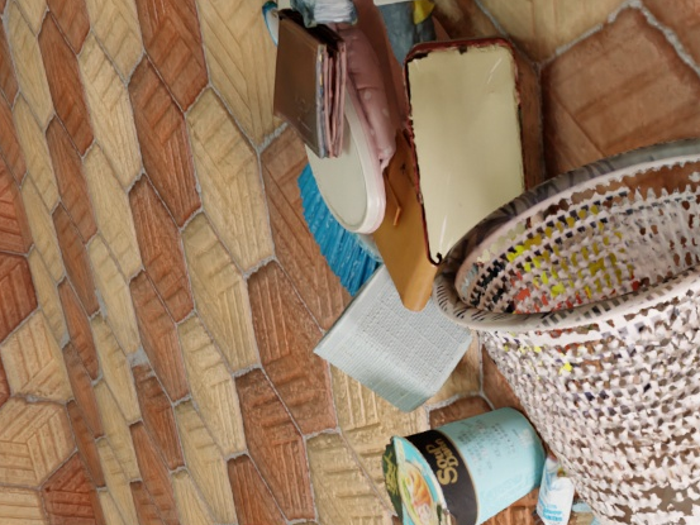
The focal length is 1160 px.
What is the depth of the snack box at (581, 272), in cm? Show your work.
Edge pixels: (486, 281), (656, 281)
Real size ≈ 12.4 cm
Apparent size = 656 − 486 = 170 px
Depth = focal length × real size ÷ apparent size = 1160 × 12.4 ÷ 170 = 84.6 cm
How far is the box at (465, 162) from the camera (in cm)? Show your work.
Edge pixels: (423, 44), (443, 257)
Real size ≈ 16.3 cm
Apparent size = √((443 − 423)² + (257 − 44)²) = 214 px
Depth = focal length × real size ÷ apparent size = 1160 × 16.3 ÷ 214 = 88.4 cm
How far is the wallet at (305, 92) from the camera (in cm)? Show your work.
Edge pixels: (315, 26), (315, 156)
Real size ≈ 10.9 cm
Apparent size = 156 − 26 = 130 px
Depth = focal length × real size ÷ apparent size = 1160 × 10.9 ÷ 130 = 97.3 cm
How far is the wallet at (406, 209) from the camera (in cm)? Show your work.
Edge pixels: (396, 140), (426, 305)
Real size ≈ 14.6 cm
Apparent size = √((426 − 396)² + (305 − 140)²) = 168 px
Depth = focal length × real size ÷ apparent size = 1160 × 14.6 ÷ 168 = 100.8 cm
